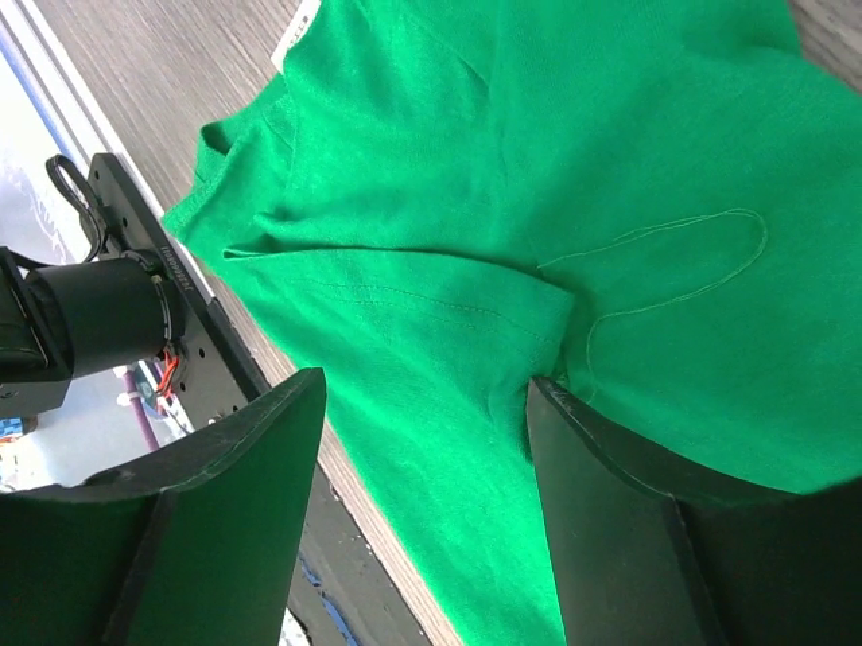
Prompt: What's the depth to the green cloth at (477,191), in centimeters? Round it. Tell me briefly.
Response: About 16 centimeters.

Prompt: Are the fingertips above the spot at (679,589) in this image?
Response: Yes.

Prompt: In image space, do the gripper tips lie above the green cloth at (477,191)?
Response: No.

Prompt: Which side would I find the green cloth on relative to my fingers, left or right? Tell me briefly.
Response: Right for the green cloth.

